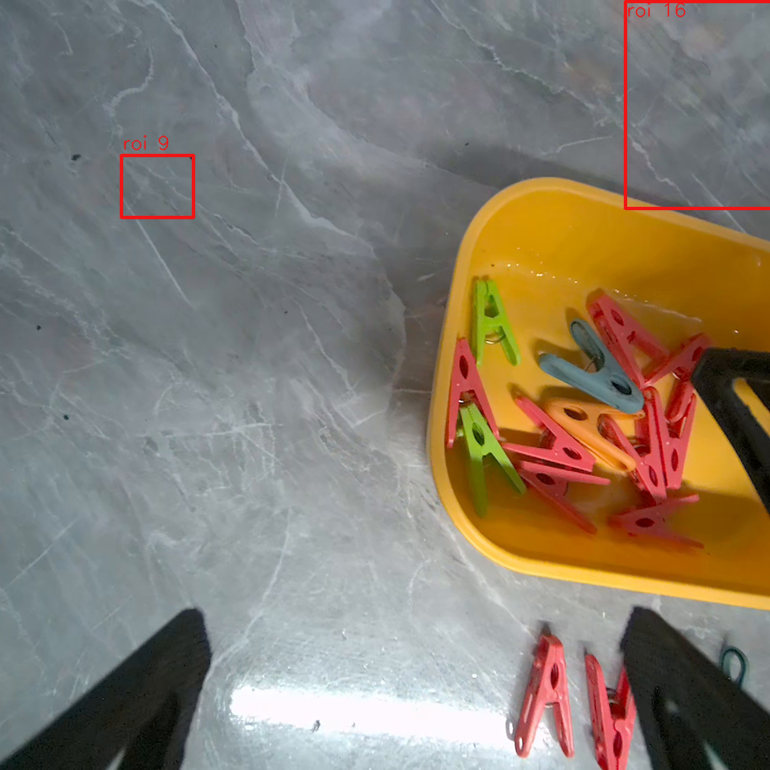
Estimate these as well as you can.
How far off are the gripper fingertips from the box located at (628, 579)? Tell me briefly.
Looks like 12.5 cm.
